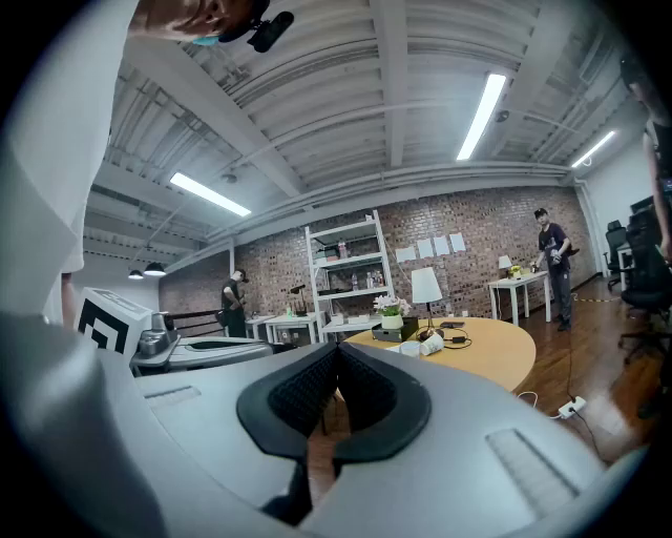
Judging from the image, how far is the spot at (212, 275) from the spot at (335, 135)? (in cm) ~409.3 cm
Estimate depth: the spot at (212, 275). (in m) Roughly 3.419 m from the viewpoint.
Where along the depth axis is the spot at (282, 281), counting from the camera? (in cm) 284.1 cm, roughly.
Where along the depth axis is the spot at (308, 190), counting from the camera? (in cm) 264.2 cm from the camera.
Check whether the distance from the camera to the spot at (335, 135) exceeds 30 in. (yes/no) yes
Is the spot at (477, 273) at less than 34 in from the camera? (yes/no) no
